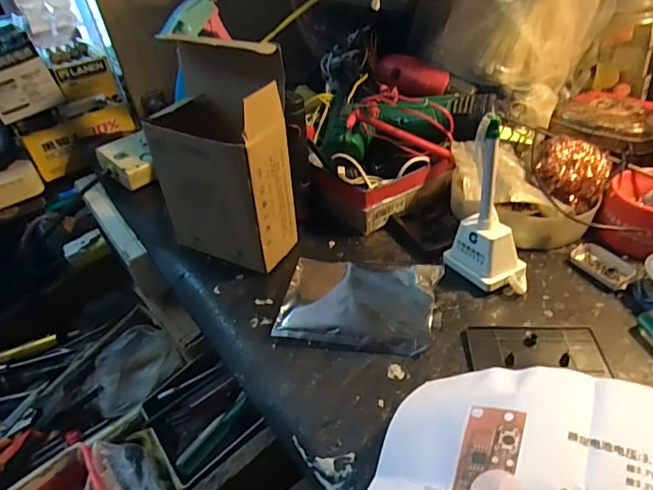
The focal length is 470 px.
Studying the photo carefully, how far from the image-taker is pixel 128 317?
0.58 meters

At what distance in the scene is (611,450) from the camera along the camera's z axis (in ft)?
0.70

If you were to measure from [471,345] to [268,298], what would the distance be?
17.6 centimetres

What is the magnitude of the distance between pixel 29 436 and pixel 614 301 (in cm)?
57.3

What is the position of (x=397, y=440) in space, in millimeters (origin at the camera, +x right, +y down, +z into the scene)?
(41, 112, 268)

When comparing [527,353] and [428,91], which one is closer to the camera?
[527,353]

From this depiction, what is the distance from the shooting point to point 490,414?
0.24 meters

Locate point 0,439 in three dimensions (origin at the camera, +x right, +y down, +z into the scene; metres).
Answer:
(-0.329, 0.196, 0.472)

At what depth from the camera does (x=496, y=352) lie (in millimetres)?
344

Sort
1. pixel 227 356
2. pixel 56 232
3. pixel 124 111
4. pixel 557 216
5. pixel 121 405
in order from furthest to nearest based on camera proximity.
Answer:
pixel 124 111, pixel 56 232, pixel 121 405, pixel 557 216, pixel 227 356

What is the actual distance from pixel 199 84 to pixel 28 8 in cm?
223.3

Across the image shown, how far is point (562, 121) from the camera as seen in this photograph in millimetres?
515

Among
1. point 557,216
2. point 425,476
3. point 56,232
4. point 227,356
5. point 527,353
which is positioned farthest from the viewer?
point 56,232

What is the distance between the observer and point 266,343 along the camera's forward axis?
0.38 metres

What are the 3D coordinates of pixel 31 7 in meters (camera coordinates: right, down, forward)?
(-1.304, -1.050, 2.070)

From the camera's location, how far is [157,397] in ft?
1.51

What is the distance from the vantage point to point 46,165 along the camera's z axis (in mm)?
615

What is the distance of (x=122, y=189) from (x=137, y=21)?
0.804ft

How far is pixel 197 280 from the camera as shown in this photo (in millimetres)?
446

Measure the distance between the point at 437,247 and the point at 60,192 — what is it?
0.52m

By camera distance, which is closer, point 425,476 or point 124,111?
point 425,476

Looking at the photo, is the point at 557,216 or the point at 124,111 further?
the point at 124,111

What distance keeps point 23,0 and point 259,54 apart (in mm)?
2306
